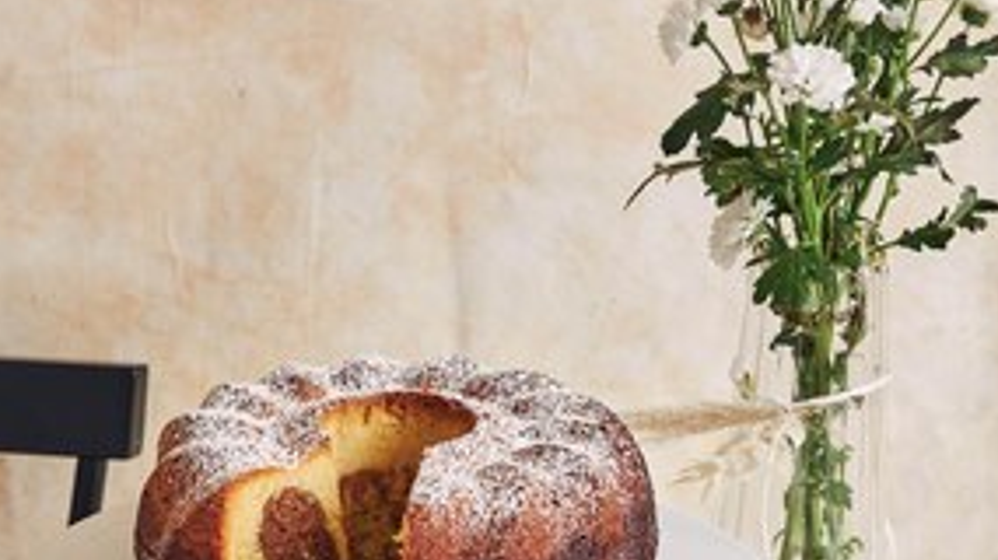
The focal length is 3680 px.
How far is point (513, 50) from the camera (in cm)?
199.0
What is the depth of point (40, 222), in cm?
203.6
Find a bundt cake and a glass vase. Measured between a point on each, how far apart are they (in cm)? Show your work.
Bundt cake: at (400, 502), depth ≈ 163.0 cm
Glass vase: at (817, 484), depth ≈ 162.5 cm
Difference in the image plane ≈ 18.4 cm
Depth difference = 163.0 - 162.5 = 0.5 cm
Total distance = √(difference in the image plane² + depth difference²) = √(18.4² + 0.5²) = 18.4 cm
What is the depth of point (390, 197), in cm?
202.5
